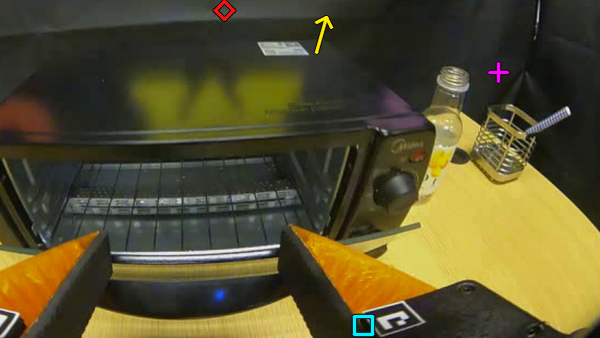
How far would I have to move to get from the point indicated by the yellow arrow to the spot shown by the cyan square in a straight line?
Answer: About 20.6 inches
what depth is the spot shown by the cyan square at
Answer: About 3.5 inches
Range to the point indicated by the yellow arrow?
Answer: About 19.9 inches
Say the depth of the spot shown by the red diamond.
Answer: About 18.5 inches
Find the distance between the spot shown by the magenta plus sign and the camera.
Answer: About 29.1 inches
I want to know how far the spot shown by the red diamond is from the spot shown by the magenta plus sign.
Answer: About 26.6 inches
